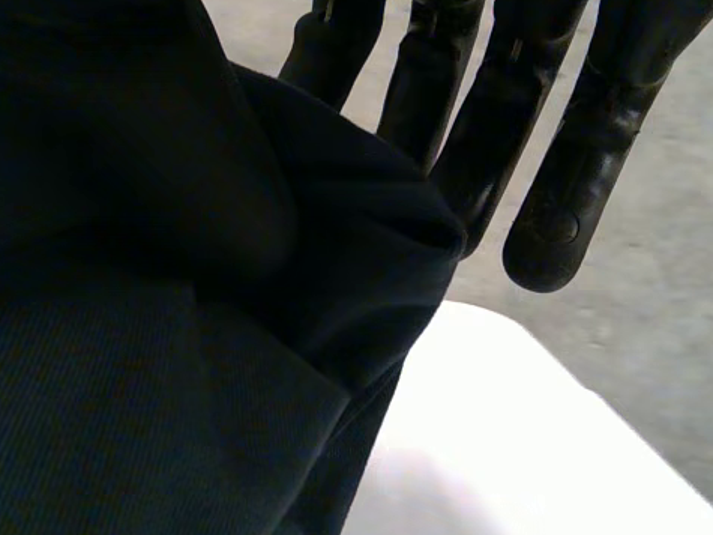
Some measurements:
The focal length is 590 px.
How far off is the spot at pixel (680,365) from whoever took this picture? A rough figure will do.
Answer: Roughly 57 cm.
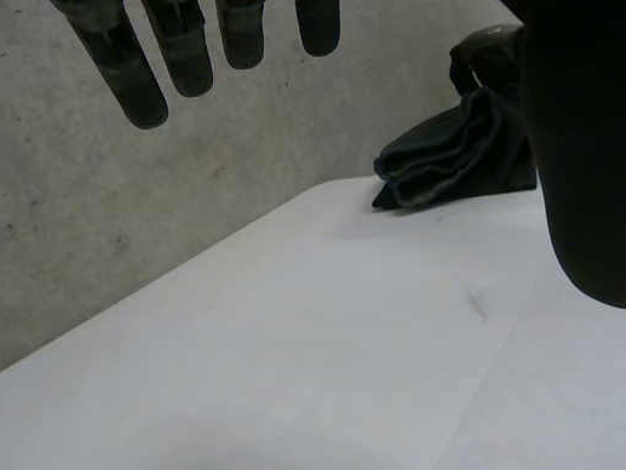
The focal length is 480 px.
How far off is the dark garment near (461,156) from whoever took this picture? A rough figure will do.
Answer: Roughly 58 cm.
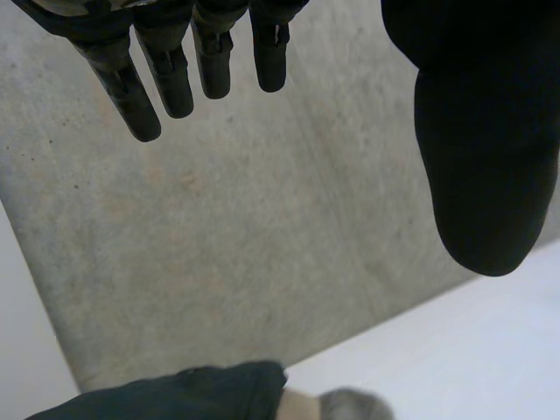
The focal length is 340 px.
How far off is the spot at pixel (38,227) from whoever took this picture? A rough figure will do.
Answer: Roughly 62 cm.
